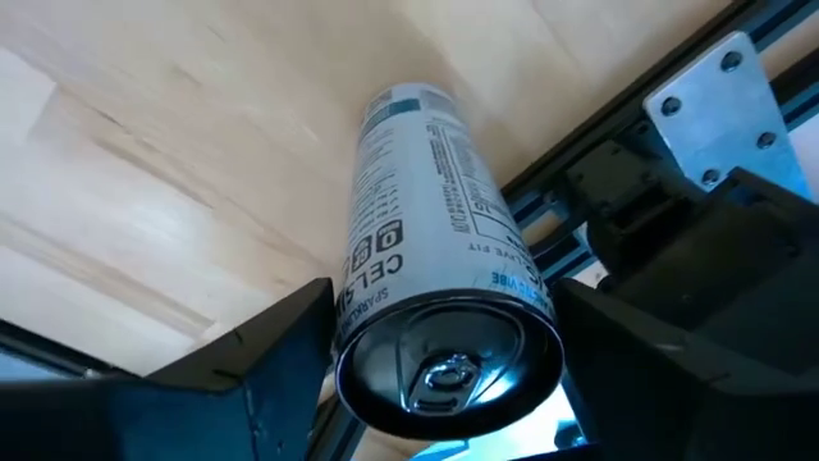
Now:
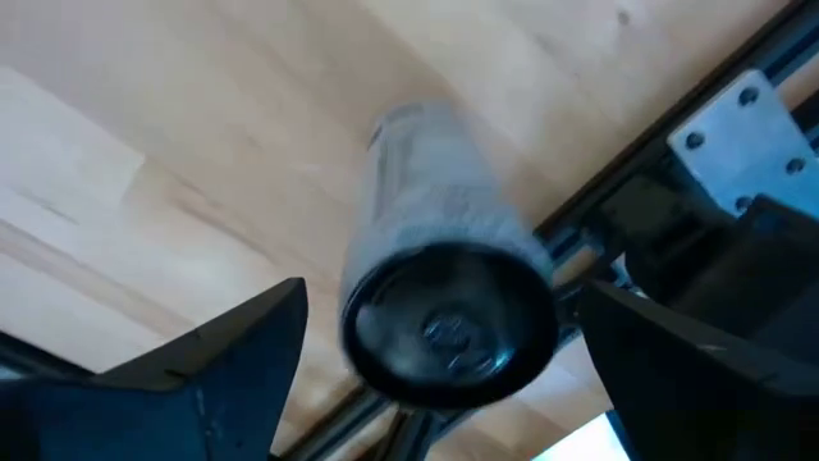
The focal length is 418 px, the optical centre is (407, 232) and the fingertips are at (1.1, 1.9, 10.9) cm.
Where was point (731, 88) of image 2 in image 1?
[715, 51]
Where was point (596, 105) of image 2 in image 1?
[574, 58]
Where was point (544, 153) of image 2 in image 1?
[513, 109]
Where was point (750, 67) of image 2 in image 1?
[736, 28]
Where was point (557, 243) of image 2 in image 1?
[521, 206]
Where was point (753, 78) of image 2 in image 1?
[738, 41]
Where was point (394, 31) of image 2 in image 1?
out of view
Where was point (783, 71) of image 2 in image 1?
[770, 35]
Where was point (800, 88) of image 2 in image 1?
[782, 57]
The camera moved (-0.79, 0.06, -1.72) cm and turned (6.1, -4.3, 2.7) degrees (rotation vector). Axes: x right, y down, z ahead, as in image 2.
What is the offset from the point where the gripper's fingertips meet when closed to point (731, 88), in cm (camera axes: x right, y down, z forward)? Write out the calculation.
Match in image 1: (715, 51)
Lens distortion: small
Corrected for the turn = (715, 51) rotated by (-6.1, 4.3, -2.7) degrees = (743, 78)
Shift in x = 743 - 731 = 12 px
Pixels from centre = 743 - 407 = 336 px
Depth = (focal length × move right - pixels from centre × move ahead) / shift = (418 × (-0.79) - 336 × (-1.72)) / 12 = (-330.22 - (-577.92)) / 12 = 247.7 / 12 = 20.6 cm
Right of the camera ≈ 16.1 cm
Down from the camera ≈ -7.2 cm
From the fingertips = (right, down, depth) - fingertips = (16.1, -7.2, 20.6) - (1.1, 1.9, 10.9) = (15.0, -9.1, 9.7) cm
Between the fingers? no
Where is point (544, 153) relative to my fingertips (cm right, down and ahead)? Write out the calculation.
Match in image 1: (513, 109)
Lens distortion: small
Corrected for the turn = (513, 109) rotated by (-6.1, 4.3, -2.7) degrees = (539, 148)
Shift in x = 539 - 544 = -5 px, too small to triangulate
Depth by eye ≈ 24.1 cm
Right of the camera = (x - centre x) × depth / focal length = (544 - 407) × 24.1 / 418 = 7.9 cm
Down from the camera = (y - centre y) × depth / focal length = (153 - 232) × 24.1 / 418 = -4.6 cm
From the fingertips = (right, down, depth) - fingertips = (7.9, -4.6, 24.1) - (1.1, 1.9, 10.9) = (6.8, -6.5, 13.2) cm
Between the fingers? no
